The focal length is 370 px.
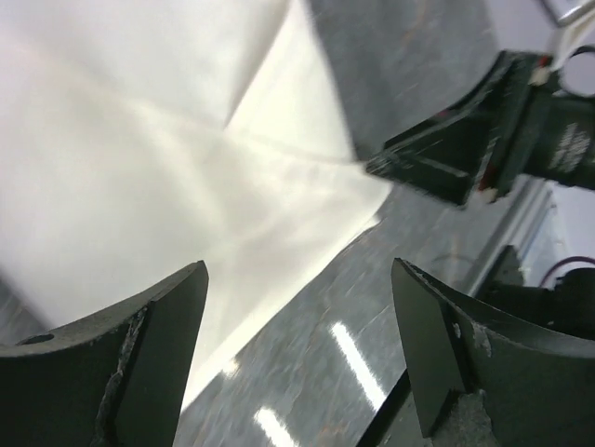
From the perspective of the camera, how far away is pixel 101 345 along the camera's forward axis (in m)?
0.072

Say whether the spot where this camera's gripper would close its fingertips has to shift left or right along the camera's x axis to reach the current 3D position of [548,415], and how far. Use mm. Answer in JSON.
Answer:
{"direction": "right", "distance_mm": 41}

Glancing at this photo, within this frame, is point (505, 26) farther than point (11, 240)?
Yes

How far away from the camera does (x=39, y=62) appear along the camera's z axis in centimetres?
17.8

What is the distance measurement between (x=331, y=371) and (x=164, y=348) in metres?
0.215

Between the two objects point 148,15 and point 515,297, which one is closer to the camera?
point 148,15

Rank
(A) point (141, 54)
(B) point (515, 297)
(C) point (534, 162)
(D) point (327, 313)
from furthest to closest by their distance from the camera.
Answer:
(B) point (515, 297), (D) point (327, 313), (C) point (534, 162), (A) point (141, 54)

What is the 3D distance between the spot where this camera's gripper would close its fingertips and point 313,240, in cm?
13.0

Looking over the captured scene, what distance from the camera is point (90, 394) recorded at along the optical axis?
6.8 cm

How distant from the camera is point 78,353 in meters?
0.064

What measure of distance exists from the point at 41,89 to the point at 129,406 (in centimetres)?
16.9

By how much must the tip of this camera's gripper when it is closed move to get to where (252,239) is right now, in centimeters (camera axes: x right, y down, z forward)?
(-3.3, -0.9, 10.1)

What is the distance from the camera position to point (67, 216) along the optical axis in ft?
0.597

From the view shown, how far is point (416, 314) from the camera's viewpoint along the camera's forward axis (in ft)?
0.389

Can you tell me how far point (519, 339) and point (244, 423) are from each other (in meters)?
0.217

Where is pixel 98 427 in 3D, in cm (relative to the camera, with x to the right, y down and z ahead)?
(-4.1, 4.0, 7.1)

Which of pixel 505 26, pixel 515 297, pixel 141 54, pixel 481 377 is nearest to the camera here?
pixel 481 377

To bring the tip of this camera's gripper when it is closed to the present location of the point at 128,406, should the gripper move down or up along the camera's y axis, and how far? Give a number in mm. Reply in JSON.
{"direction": "down", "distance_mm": 23}

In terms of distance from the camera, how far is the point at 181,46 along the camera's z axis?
224 mm

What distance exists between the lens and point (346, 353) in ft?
0.993

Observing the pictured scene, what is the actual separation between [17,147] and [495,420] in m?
0.214

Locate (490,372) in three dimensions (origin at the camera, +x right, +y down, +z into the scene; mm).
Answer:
(37, 29, 72)

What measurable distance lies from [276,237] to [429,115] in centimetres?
24.6

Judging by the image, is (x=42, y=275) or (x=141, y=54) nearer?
(x=42, y=275)

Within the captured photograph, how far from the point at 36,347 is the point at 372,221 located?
289 mm

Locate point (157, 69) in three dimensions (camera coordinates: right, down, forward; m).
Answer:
(-0.086, -0.092, 0.214)

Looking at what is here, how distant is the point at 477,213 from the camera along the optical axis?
460 mm
